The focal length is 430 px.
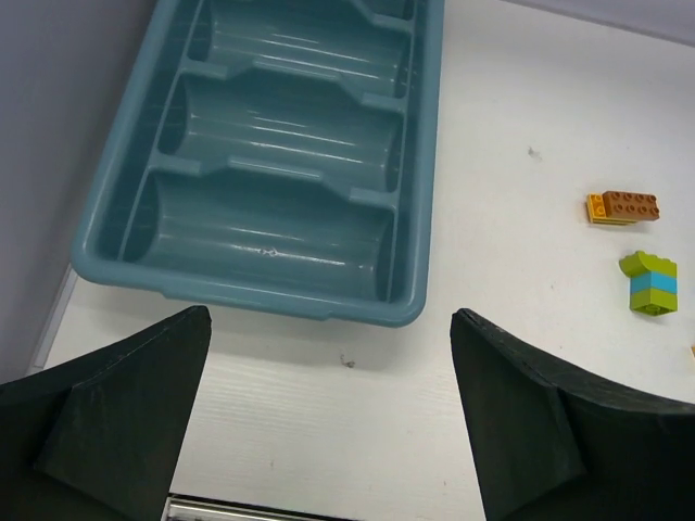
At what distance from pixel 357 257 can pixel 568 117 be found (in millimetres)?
359

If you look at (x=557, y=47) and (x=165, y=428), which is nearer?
(x=165, y=428)

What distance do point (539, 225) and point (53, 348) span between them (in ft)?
1.761

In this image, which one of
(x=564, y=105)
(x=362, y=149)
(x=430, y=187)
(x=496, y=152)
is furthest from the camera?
(x=564, y=105)

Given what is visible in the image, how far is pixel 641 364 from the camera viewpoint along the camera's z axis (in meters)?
0.465

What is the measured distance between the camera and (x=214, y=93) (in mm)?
472

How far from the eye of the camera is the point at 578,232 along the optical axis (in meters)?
0.508

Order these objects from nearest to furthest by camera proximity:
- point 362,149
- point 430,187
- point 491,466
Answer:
point 491,466 → point 430,187 → point 362,149

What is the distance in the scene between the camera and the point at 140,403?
3.94 inches

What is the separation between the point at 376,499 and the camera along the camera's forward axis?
39.3 centimetres

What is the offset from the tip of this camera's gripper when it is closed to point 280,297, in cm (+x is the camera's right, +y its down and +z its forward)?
(-4.6, 0.8, 19.8)

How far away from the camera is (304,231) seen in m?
0.456

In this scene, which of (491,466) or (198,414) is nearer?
(491,466)

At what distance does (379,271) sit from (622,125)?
41.5 cm

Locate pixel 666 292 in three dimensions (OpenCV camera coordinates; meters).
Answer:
(0.354, 0.028, 0.461)

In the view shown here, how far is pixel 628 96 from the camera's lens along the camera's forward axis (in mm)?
586

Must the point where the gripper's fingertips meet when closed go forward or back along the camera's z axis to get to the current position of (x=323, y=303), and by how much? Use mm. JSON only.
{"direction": "forward", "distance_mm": 202}

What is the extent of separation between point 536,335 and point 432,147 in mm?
234

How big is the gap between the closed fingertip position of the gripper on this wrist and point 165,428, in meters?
0.062

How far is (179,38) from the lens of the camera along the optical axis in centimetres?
45.0

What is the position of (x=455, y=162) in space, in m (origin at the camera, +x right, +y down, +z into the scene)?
(0.137, -0.128, 0.519)

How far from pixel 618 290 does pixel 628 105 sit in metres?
0.276

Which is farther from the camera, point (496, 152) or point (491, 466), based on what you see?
point (496, 152)

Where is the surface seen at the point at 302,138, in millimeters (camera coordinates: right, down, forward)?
(-47, -148, 490)

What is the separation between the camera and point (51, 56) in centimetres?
38.6

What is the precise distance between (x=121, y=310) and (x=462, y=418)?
35.8 cm

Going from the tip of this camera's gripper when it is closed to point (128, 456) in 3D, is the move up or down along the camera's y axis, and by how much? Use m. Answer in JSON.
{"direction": "down", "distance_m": 0.026}
